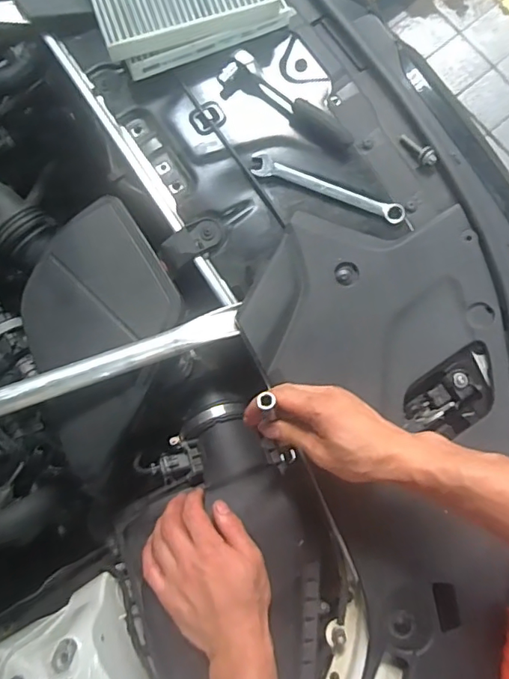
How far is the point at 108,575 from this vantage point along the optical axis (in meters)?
0.669

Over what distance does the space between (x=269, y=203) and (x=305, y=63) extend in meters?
0.209

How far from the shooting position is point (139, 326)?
2.090 ft

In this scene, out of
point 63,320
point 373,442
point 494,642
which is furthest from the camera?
point 63,320

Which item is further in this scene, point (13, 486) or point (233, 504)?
point (13, 486)

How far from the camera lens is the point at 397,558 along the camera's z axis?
0.591 metres

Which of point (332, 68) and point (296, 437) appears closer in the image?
point (296, 437)

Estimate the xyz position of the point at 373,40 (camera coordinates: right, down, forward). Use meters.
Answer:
(0.164, -0.414, 0.711)

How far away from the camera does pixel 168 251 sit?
669 mm

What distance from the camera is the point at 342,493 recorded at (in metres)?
0.601

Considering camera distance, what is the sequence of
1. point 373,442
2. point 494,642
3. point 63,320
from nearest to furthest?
point 373,442 < point 494,642 < point 63,320

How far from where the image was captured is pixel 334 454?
0.484m

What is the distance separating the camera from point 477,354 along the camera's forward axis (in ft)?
2.109

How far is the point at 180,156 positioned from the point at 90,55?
0.221 meters

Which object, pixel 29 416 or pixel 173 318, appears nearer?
pixel 173 318

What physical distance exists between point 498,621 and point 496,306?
348 mm

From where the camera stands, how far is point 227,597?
1.711 ft

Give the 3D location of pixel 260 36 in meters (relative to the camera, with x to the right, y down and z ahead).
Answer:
(0.008, -0.412, 0.699)

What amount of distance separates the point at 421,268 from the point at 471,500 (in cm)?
29.6

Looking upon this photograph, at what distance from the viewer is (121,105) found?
0.715 metres

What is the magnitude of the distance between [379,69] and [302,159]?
171mm

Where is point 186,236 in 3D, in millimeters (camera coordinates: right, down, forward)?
(-86, -129, 658)

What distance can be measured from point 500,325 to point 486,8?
4.926 ft
